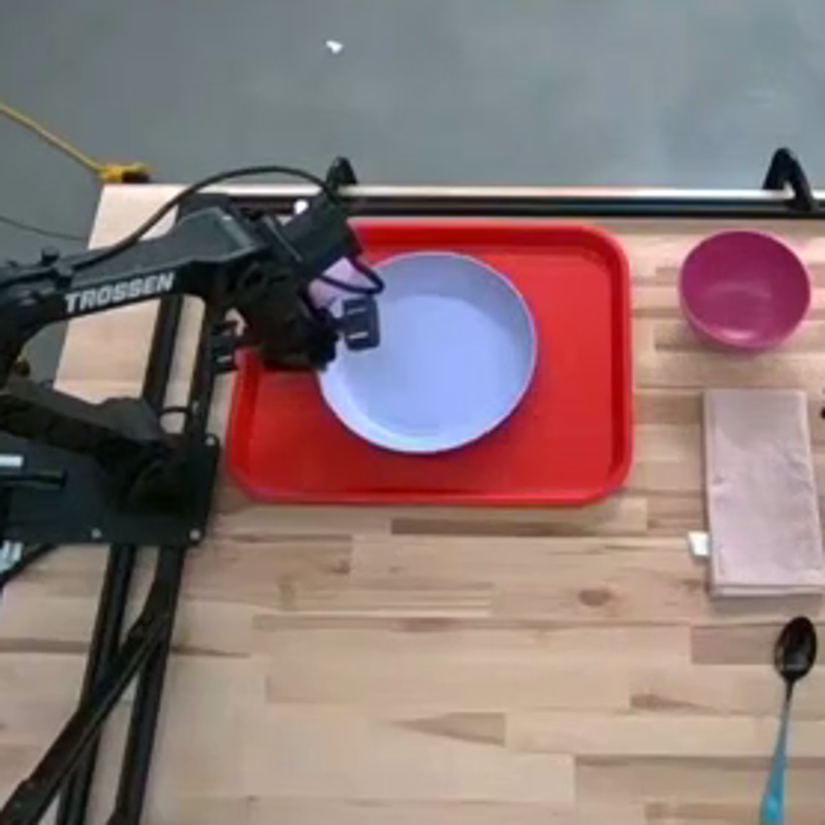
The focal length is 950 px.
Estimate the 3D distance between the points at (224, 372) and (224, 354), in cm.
2.3
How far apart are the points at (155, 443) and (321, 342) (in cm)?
18.5
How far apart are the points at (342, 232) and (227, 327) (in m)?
0.18
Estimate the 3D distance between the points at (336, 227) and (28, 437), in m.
0.32
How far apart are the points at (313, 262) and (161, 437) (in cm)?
23.3
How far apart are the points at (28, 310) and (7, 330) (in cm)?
2.1
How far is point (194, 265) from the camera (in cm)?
77.9
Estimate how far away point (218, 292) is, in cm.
80.8
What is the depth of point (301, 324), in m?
0.94
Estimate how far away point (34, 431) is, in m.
0.79
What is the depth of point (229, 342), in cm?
96.8
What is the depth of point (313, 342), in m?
0.97
